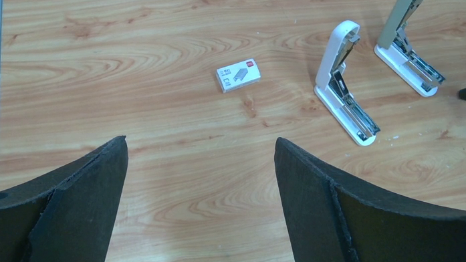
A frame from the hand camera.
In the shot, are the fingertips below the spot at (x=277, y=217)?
No.
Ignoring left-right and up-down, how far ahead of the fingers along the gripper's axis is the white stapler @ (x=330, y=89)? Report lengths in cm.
The along-axis distance from the fingertips to the white stapler @ (x=330, y=89) works out to 17.9 cm.
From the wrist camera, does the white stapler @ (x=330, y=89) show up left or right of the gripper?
The side of the gripper that the white stapler @ (x=330, y=89) is on is the right.
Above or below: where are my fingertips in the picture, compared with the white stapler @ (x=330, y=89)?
In the picture, the fingertips are below the white stapler @ (x=330, y=89).
